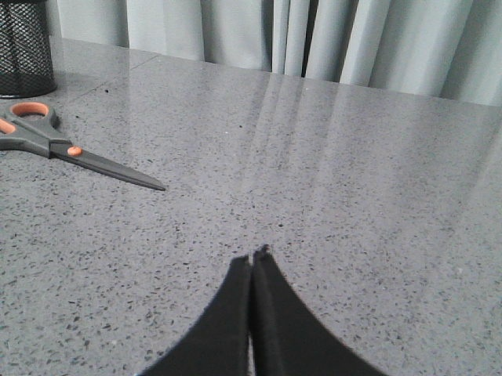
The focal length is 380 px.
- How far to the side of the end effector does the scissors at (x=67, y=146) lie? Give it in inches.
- 5.8 in left
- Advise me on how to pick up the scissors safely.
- Grip the handles, not the blades.
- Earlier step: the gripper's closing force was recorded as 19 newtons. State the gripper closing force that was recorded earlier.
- The recorded closing force was 19 newtons.
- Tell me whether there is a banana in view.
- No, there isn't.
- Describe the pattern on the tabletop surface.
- It is light grey with small, dark speckles all over.
